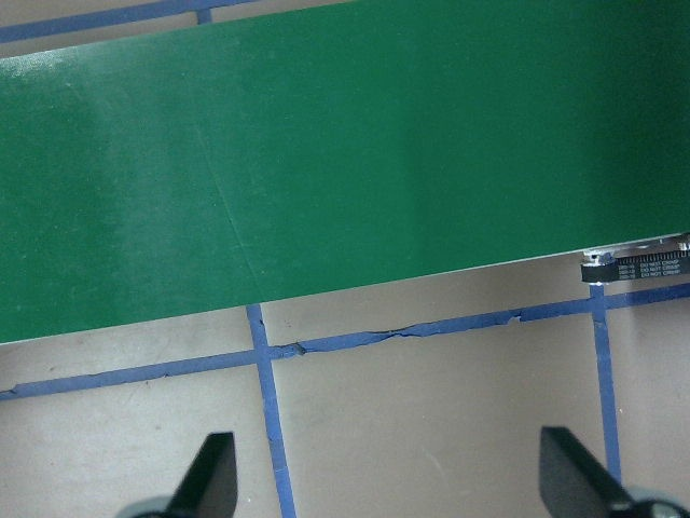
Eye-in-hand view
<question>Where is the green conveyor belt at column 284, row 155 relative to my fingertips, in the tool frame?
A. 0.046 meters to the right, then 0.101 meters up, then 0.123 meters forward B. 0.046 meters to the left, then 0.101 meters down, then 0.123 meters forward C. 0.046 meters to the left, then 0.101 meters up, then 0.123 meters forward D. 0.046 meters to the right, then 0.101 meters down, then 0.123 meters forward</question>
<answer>C. 0.046 meters to the left, then 0.101 meters up, then 0.123 meters forward</answer>
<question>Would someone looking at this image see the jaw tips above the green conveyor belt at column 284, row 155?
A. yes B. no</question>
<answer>B. no</answer>
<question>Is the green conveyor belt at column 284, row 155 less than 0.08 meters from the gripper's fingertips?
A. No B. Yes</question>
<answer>A. No</answer>
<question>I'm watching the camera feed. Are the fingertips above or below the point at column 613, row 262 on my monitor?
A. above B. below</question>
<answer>B. below</answer>
